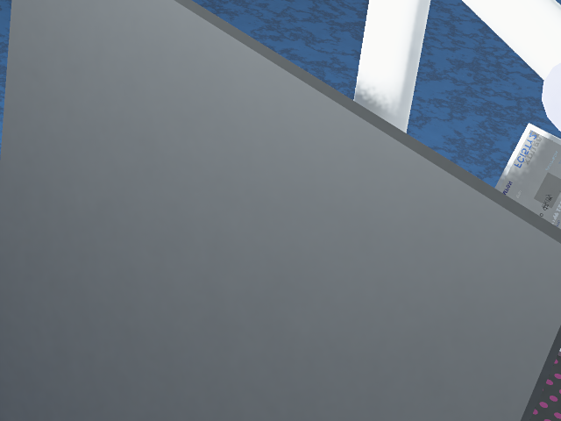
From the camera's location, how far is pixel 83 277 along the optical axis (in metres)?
1.417

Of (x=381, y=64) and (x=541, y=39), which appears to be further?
(x=381, y=64)

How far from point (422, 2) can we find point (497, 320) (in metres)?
0.634

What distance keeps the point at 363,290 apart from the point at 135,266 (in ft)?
1.245

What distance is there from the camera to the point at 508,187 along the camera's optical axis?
1954 mm

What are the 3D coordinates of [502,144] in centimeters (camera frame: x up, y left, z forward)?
(24.9, -83.6, 405.0)

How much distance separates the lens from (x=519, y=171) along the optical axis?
1945 mm

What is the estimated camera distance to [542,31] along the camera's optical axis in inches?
54.15

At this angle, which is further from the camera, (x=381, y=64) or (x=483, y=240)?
(x=381, y=64)

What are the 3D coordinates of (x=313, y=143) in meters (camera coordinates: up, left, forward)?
(0.065, -0.032, 1.045)

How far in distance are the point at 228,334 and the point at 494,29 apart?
0.544 metres

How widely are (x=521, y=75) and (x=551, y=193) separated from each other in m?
2.878

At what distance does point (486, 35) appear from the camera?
5.023 metres

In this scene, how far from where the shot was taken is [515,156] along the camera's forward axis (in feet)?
6.400

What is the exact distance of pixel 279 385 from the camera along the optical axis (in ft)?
3.849

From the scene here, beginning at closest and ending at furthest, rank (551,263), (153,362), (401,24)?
(551,263)
(153,362)
(401,24)

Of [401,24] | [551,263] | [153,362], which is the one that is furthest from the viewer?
[401,24]

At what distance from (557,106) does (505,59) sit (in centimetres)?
352.0

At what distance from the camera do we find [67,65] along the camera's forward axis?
132.4 centimetres

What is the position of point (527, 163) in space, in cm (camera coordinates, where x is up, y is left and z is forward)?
(8.4, -44.4, 193.8)

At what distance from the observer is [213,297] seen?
1.222 meters

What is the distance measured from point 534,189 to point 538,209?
0.122ft
